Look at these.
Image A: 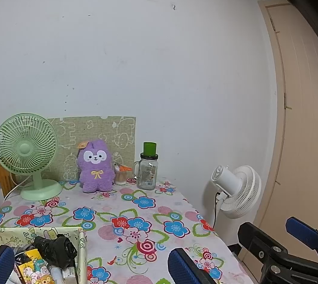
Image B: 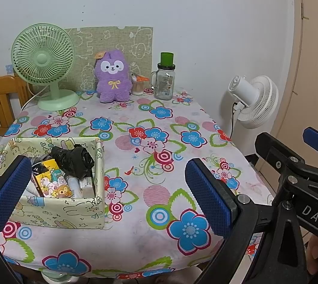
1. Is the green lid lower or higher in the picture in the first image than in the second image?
lower
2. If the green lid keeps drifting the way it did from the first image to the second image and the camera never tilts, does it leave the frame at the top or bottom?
top
